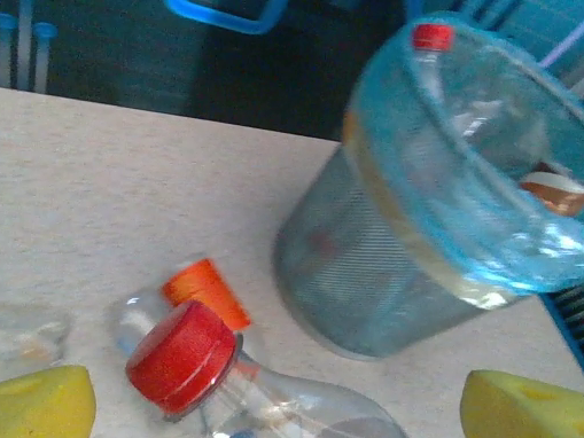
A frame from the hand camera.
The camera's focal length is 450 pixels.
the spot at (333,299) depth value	0.450 meters
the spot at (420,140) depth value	0.319 meters
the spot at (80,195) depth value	0.464 meters
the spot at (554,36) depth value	0.687 meters
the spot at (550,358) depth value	0.687 meters
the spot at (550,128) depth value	0.479 meters
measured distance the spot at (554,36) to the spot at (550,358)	0.485 meters
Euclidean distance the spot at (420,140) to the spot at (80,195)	0.348 meters
